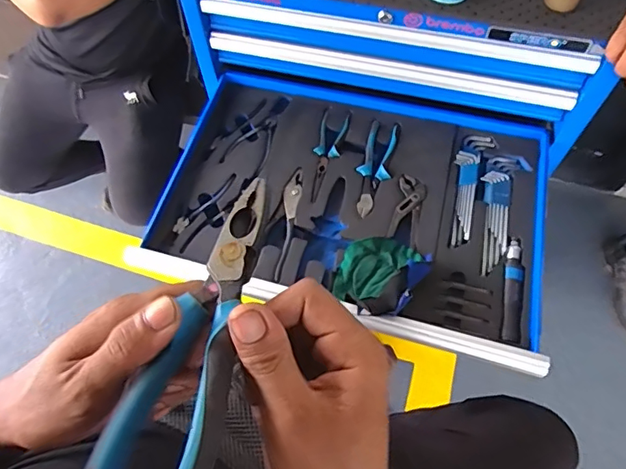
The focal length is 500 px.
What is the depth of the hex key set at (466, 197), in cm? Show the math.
Edges: (485, 134), (451, 246)
Real span across the line of sight ≈ 19.3 cm
Span in the image = √((485 - 451)² + (246 - 134)²) = 117 px
Distance from the camera = focal length · real span / span in the image = 500 · 19.3 / 117 = 82.5 cm
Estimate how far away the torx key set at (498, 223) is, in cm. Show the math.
Edges: (518, 156), (481, 275)
Real span across the line of sight ≈ 19.8 cm
Span in the image = √((518 - 481)² + (275 - 156)²) = 125 px
Distance from the camera = focal length · real span / span in the image = 500 · 19.8 / 125 = 79.2 cm
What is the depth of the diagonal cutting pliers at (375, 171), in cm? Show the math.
Edges: (379, 122), (360, 217)
Real span across the line of sight ≈ 16.3 cm
Span in the image = √((379 - 360)² + (217 - 122)²) = 97 px
Distance from the camera = focal length · real span / span in the image = 500 · 16.3 / 97 = 84.0 cm
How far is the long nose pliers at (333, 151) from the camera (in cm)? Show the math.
Edges: (348, 112), (312, 202)
Real span across the line of sight ≈ 16.8 cm
Span in the image = √((348 - 312)² + (202 - 112)²) = 97 px
Distance from the camera = focal length · real span / span in the image = 500 · 16.8 / 97 = 86.6 cm
